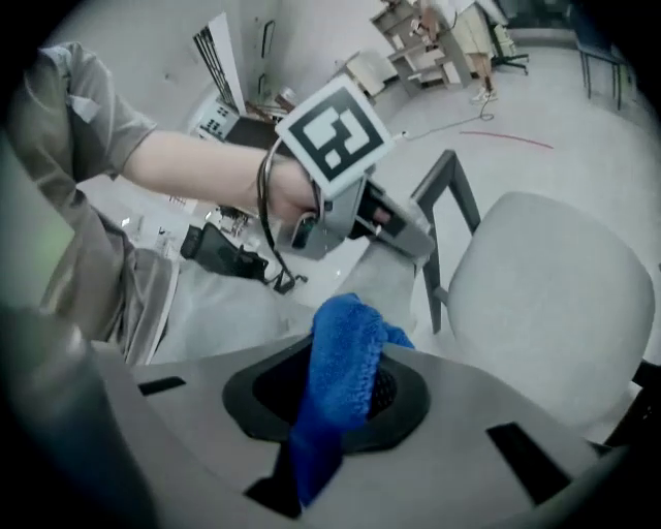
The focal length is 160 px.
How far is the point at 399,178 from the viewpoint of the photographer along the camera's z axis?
1.154 metres

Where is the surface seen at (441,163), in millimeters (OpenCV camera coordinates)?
(149, -129, 166)

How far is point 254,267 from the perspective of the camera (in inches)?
48.78

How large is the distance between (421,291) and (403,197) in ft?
2.298

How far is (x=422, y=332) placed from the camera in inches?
24.91

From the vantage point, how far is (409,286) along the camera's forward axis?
20.4cm

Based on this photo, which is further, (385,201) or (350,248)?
(350,248)

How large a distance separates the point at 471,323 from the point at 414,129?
1910mm

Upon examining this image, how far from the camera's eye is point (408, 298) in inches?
8.11

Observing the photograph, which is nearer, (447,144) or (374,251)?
(374,251)

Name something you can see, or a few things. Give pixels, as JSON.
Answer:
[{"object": "cloth", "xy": [340, 371]}]

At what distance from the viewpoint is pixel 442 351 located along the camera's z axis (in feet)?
1.754

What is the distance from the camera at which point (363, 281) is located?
16.4cm

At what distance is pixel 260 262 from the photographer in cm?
125.9

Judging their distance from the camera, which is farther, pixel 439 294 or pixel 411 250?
pixel 439 294

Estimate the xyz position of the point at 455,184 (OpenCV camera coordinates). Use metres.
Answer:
(0.186, -0.112, 0.184)

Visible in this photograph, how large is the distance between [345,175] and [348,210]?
3.3 centimetres

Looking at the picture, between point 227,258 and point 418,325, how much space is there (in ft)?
4.539
